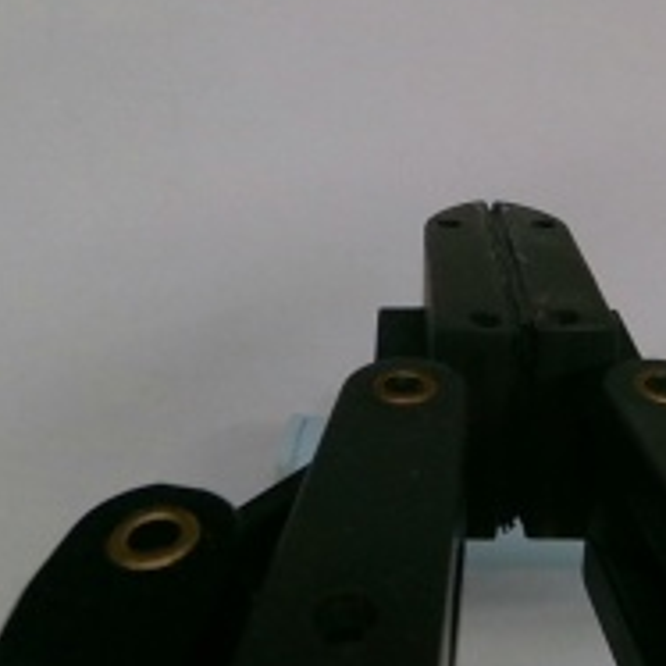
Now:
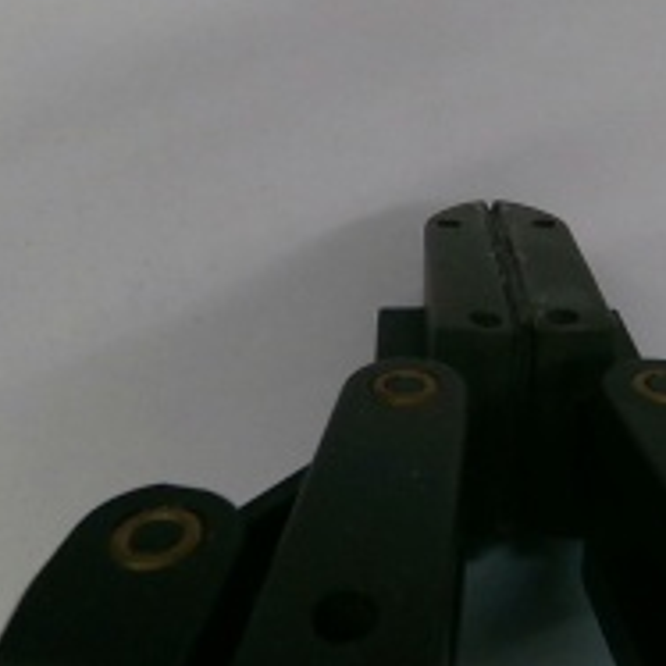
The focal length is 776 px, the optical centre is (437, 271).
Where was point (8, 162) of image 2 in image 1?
[63, 307]
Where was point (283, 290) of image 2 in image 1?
[239, 398]
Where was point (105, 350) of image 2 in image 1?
[113, 432]
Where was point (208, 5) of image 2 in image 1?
[209, 223]
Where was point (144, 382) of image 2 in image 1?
[137, 454]
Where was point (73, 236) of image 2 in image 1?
[101, 357]
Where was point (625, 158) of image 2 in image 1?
hidden
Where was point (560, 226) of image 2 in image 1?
on the gripper
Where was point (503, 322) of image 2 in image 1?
on the gripper
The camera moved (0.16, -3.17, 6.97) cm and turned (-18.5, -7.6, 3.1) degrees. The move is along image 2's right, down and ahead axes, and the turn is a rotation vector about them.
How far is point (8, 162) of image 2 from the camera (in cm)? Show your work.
Match in image 1: (63, 307)
Lens distortion: small
Corrected for the turn = (63, 307) rotated by (18.5, 7.6, -3.1) degrees = (169, 73)
Shift in x = 169 - 8 = 161 px
Pixels from centre = 169 - 437 = -268 px
Depth = (focal length * move right - pixels from centre * move ahead) / shift = (776 * 0.16 - (-268) * 6.97) / 161 = (124.16 - (-1867.96)) / 161 = 1992.12 / 161 = 12.4 cm
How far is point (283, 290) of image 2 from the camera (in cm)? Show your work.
Match in image 1: (239, 398)
Lens distortion: small
Corrected for the turn = (239, 398) rotated by (18.5, 7.6, -3.1) degrees = (347, 153)
Shift in y = 153 - 290 = -137 px
Pixels from centre = 153 - 271 = -118 px
Depth = (focal length * move down - pixels from centre * move ahead) / shift = (776 * (-3.17) - (-118) * 6.97) / (-137) = (-2459.92 - (-822.46)) / (-137) = -1637.46 / (-137) = 12.0 cm
